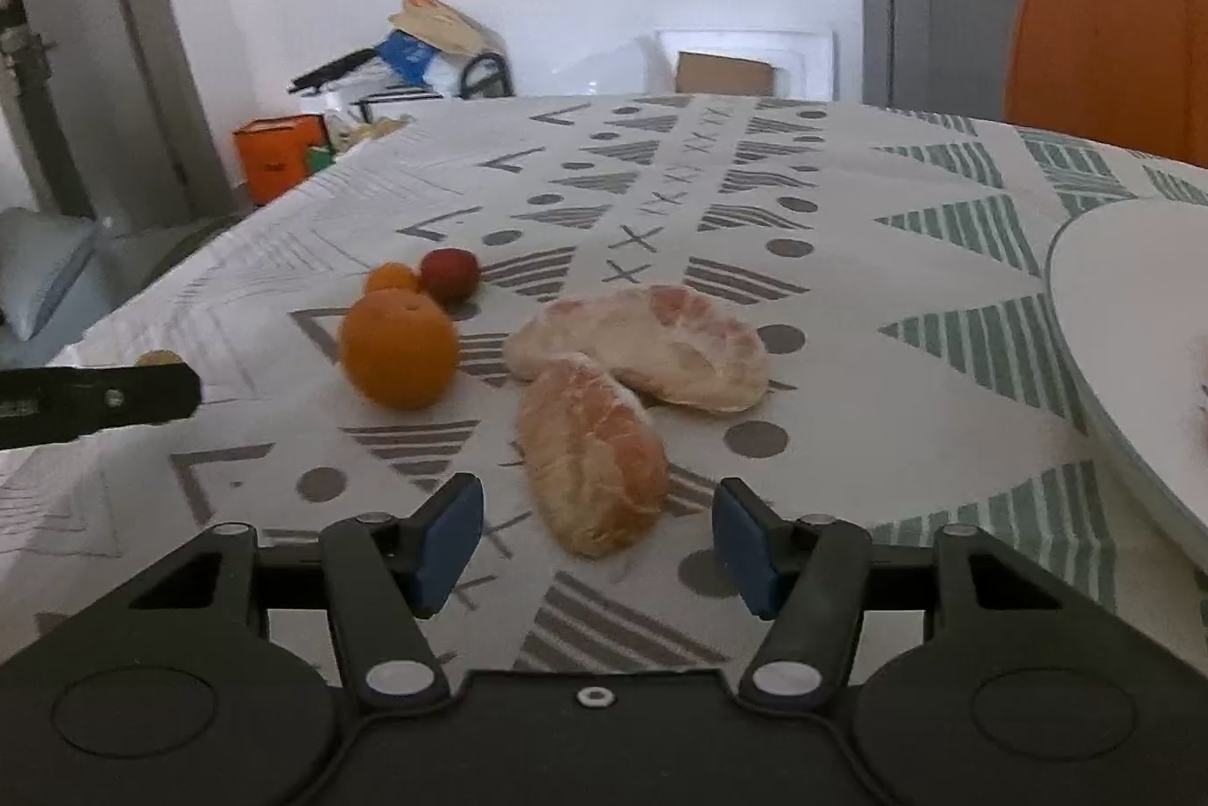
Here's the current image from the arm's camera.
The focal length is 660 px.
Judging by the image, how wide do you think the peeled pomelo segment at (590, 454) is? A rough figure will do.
4 cm.
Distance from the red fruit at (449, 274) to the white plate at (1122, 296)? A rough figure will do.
26 cm.
